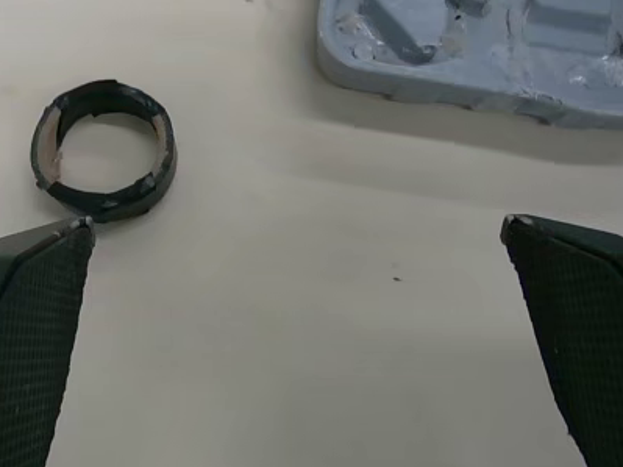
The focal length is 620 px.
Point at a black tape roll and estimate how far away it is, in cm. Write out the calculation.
Location: (103, 97)
Edges: (41, 117), (171, 182)
Size in the image = √((171 − 41)² + (182 − 117)²) = 145 px
True size ≈ 4.4 cm
Depth = focal length × true size ÷ size in the image = 620 × 4.4 ÷ 145 = 18.8 cm
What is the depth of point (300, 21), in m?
0.208
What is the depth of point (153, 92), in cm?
20.0
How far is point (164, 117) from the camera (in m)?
0.186
